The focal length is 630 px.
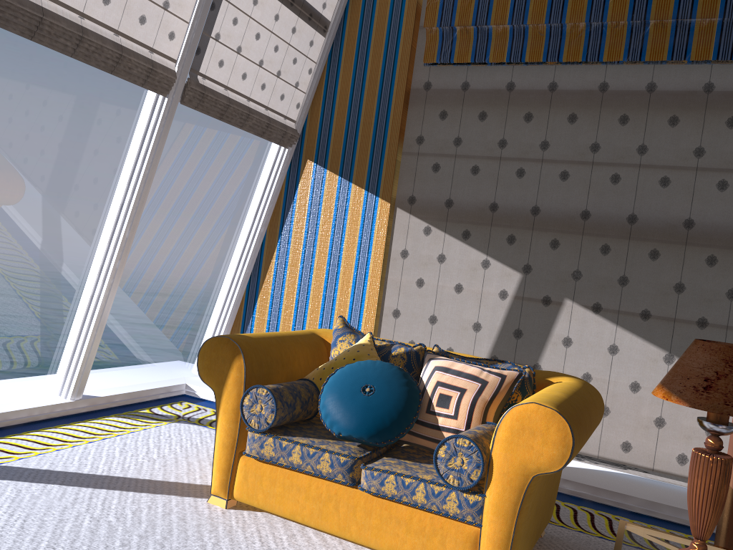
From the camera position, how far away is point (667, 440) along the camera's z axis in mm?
4200

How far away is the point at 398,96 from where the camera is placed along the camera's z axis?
16.6 ft

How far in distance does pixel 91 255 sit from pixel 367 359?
25818 millimetres

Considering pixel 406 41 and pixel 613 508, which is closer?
pixel 613 508

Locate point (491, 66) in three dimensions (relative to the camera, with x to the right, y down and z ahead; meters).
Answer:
(0.84, -1.62, 4.78)

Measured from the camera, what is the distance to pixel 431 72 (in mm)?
4972

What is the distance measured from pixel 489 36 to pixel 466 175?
40.9 inches

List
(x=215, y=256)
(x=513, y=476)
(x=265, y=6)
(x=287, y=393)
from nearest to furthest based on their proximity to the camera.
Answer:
1. (x=513, y=476)
2. (x=287, y=393)
3. (x=265, y=6)
4. (x=215, y=256)

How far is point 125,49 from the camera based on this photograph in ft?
11.9

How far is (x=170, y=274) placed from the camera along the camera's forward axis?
28.6 metres

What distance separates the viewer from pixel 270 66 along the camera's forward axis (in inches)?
188

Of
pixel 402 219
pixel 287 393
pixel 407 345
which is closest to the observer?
pixel 287 393

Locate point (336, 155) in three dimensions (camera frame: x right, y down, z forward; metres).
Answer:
(-0.36, -1.05, 5.26)

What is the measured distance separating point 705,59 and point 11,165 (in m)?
25.3

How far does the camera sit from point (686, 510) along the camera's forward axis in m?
3.74

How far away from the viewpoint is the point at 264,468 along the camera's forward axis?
2.97 meters

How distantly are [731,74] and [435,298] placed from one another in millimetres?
2495

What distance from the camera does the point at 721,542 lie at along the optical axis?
2.61 m

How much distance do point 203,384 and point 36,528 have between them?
9.06ft

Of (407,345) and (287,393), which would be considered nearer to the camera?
(287,393)

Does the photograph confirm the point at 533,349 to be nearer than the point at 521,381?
No

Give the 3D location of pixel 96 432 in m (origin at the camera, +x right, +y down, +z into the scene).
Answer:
(-1.76, 0.94, 3.94)

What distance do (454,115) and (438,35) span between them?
24.7 inches
